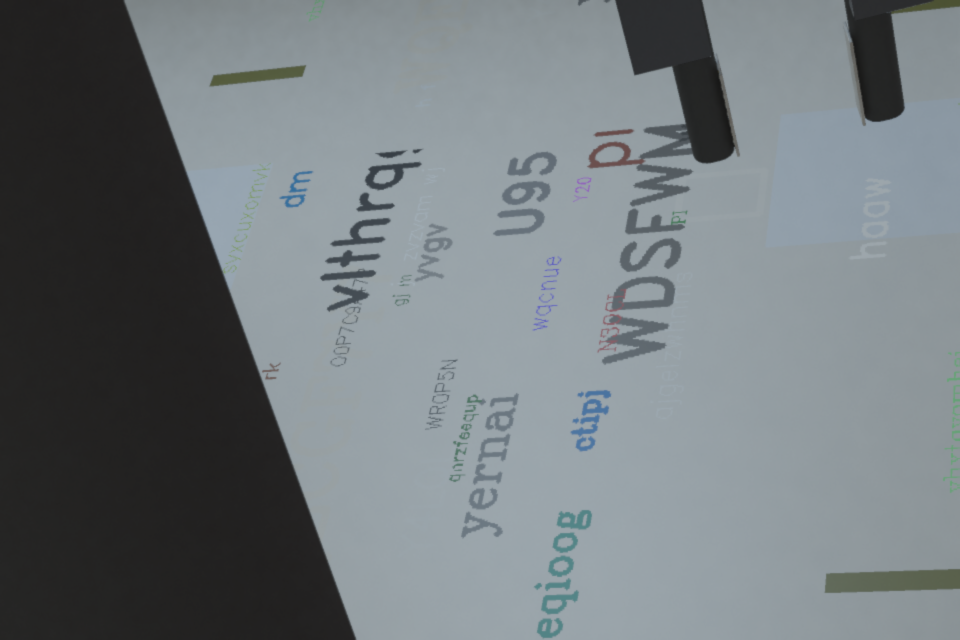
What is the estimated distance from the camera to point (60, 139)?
0.207 metres

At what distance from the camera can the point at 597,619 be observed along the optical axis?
816 millimetres

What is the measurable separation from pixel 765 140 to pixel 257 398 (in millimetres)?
747

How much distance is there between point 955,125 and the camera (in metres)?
0.948

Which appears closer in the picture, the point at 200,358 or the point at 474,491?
the point at 200,358

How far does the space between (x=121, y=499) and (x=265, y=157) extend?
33.19 inches

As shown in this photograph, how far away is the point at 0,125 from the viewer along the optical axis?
0.201m

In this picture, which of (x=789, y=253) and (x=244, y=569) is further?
(x=789, y=253)

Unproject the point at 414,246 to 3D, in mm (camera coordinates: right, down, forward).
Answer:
(-28, -31, 985)

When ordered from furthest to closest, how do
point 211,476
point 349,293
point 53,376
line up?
point 349,293, point 211,476, point 53,376

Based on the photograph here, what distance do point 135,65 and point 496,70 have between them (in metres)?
0.841

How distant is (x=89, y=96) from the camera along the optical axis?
21.0 centimetres

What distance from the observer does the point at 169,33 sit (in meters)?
1.150

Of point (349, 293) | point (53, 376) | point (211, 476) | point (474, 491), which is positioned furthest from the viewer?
point (349, 293)

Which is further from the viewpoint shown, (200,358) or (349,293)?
(349,293)

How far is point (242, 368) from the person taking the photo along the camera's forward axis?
0.791 feet

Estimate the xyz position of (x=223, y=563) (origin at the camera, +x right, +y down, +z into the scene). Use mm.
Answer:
(-26, 25, 235)

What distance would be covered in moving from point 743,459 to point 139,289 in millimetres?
648

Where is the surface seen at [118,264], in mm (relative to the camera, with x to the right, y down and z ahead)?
(-34, -5, 216)

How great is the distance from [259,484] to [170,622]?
1.9cm

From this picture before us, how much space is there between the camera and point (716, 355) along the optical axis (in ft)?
2.926

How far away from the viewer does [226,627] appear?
238 mm
